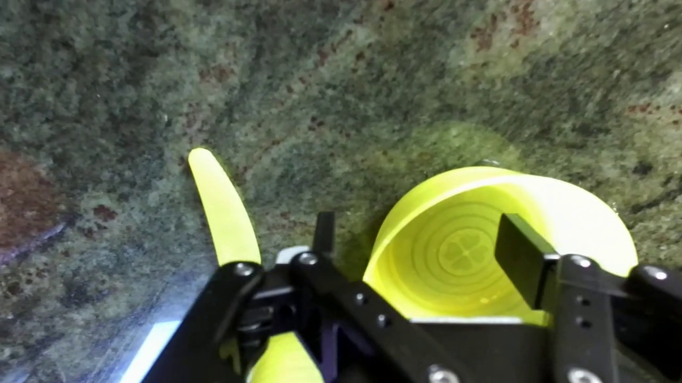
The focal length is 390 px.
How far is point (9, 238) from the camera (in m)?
0.205
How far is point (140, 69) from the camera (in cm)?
17.4
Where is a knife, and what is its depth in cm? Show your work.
Position in the image: (226, 217)
Edges: (204, 212), (242, 202)
Apparent span = √((242 - 204)² + (212 - 202)²) = 39 px
Physical span ≈ 2.0 cm
Depth = focal length × physical span / apparent span = 390 × 2.0 / 39 = 20.0 cm
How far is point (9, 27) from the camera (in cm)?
16.6
